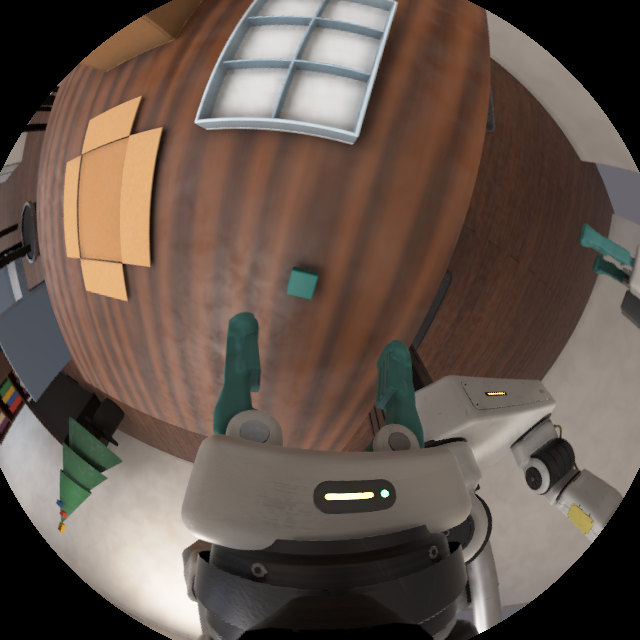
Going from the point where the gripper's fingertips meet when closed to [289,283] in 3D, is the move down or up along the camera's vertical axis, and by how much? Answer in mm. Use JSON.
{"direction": "up", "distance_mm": 47}

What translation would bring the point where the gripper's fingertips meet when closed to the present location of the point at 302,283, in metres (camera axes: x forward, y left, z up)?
(0.074, 0.017, 0.047)

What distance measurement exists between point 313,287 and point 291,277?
23 mm

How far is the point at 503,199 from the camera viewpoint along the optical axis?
717mm

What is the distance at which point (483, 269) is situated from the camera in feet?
3.08

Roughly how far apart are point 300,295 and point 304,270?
2.4cm

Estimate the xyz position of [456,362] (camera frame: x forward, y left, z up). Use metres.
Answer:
(1.293, -0.985, -0.307)

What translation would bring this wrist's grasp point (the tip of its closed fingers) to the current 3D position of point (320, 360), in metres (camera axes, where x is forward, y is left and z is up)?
(0.139, 0.000, -0.038)

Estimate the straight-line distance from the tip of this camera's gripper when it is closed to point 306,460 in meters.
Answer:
0.08

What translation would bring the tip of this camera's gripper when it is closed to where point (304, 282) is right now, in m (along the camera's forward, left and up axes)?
(0.073, 0.016, 0.048)

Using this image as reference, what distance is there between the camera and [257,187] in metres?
0.16

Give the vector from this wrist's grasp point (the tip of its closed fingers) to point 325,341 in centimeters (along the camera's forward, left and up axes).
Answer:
(12.4, -0.5, -1.3)

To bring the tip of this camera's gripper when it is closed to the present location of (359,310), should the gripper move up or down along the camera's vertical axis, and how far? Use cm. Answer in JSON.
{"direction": "up", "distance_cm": 2.3}

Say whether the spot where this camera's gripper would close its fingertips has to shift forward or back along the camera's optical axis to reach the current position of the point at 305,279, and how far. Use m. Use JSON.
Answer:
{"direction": "forward", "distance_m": 0.072}

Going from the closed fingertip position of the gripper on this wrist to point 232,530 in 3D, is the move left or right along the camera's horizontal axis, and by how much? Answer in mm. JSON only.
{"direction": "left", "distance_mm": 17}

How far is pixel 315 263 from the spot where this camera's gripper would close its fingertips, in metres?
0.10

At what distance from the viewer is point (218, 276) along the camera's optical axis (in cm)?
20.3

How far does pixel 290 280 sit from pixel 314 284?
0.02 meters

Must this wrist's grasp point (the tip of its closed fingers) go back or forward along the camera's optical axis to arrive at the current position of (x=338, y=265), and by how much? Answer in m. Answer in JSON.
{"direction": "forward", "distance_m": 0.078}

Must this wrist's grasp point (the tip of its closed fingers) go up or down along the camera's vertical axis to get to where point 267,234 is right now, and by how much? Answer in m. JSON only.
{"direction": "up", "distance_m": 0.092}
